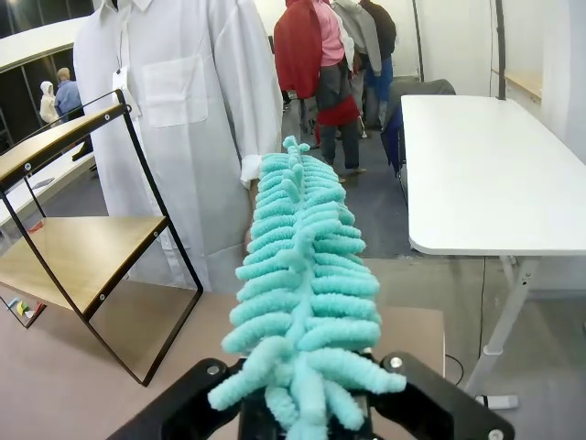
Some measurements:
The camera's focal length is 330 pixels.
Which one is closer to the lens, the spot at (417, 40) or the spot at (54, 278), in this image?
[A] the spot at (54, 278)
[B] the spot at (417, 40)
A
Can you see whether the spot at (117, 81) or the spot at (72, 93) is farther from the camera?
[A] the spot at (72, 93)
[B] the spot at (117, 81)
A
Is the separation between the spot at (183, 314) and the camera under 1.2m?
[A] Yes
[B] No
A
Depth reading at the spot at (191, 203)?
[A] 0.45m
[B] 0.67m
B
